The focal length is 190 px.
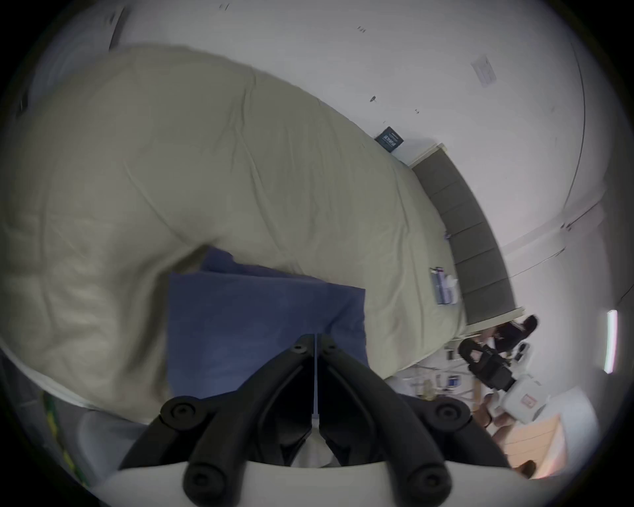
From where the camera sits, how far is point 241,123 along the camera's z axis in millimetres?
264

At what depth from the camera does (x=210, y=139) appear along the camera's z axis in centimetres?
21.4

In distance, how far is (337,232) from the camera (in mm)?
328

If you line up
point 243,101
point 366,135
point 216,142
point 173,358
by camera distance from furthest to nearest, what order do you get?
point 366,135 > point 243,101 > point 216,142 > point 173,358

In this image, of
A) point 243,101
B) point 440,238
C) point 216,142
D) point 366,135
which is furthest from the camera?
point 440,238

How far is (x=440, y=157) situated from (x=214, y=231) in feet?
4.813

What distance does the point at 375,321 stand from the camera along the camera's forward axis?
32.0 cm

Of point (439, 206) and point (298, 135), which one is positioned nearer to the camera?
point (298, 135)

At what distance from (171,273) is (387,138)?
1329 mm

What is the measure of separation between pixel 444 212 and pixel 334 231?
0.994 m

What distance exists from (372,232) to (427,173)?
3.515ft

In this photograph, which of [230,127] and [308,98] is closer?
[230,127]

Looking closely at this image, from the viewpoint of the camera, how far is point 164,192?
0.155 m

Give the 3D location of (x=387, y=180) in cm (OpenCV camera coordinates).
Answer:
(26.7, -28.0, 64.4)

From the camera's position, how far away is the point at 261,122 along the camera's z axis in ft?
0.974

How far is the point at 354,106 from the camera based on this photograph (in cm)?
84.7

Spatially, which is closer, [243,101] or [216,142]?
[216,142]

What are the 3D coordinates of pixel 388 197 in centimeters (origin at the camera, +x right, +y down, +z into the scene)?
(23.5, -18.8, 57.5)

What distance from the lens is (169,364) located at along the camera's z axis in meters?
0.109

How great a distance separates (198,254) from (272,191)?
0.143 metres

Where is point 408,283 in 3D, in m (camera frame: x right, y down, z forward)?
(0.247, 0.079, 0.468)

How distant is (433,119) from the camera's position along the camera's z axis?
0.852 meters

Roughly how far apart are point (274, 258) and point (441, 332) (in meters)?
0.658
